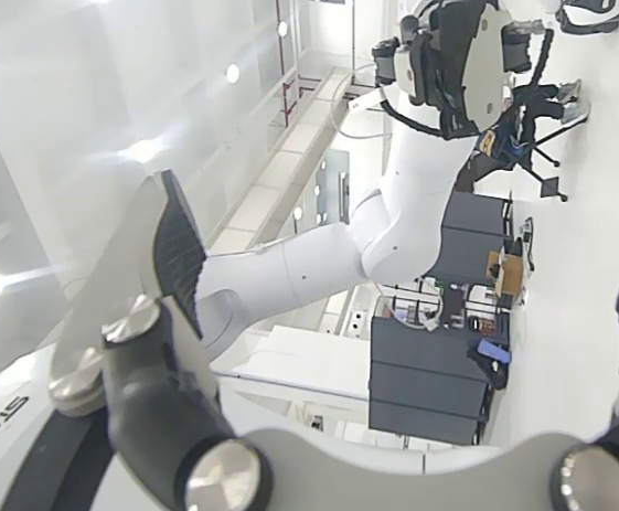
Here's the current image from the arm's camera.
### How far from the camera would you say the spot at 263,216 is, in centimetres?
734.2 centimetres

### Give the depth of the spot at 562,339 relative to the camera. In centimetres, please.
332.2 centimetres

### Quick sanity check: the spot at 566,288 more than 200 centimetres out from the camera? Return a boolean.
True

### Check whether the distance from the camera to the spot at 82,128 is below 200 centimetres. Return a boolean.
False

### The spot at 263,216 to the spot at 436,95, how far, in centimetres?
718.6 centimetres

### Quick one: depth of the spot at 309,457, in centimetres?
7.2 centimetres

